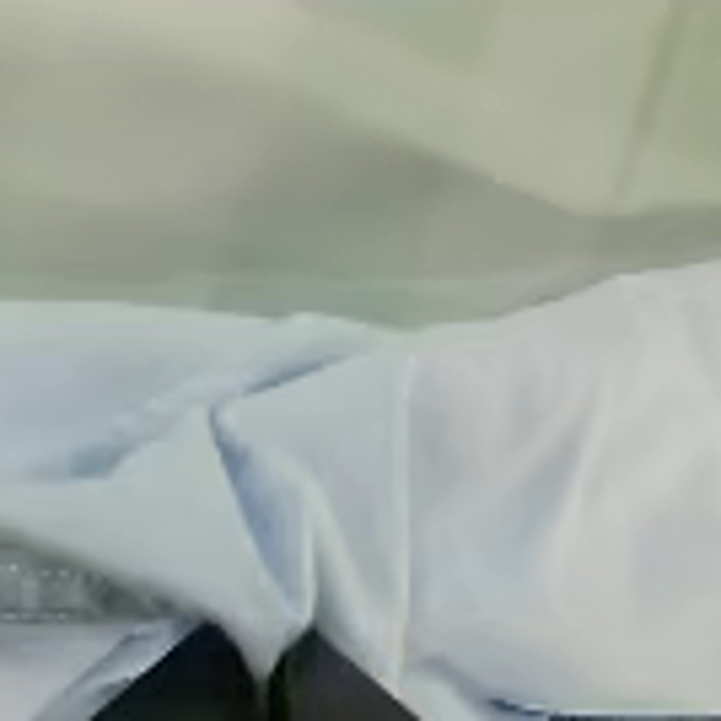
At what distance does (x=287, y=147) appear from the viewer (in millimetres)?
225

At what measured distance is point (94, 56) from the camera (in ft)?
0.67

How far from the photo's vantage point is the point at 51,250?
8.19 inches

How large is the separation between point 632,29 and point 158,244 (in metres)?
0.10

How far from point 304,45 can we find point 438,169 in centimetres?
3.6

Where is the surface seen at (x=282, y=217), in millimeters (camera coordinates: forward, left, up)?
(228, 14, 25)

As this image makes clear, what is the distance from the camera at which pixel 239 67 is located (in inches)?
8.51

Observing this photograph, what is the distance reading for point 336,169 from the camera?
23.1 cm

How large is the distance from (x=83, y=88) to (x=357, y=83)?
5.0cm

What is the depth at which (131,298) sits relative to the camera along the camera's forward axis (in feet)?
0.71

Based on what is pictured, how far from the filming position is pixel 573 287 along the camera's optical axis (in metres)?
0.27

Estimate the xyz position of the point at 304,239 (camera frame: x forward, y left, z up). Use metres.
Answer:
(0.231, 0.010, 0.021)

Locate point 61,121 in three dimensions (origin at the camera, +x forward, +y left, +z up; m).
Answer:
(0.203, 0.047, 0.037)

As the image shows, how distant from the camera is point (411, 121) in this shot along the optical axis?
0.24 meters

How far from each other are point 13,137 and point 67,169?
1.0 cm

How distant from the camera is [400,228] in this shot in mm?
241

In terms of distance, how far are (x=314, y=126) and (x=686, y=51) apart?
82 millimetres

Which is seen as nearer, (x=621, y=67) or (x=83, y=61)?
(x=83, y=61)

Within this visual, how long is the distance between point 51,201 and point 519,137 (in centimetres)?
9.1
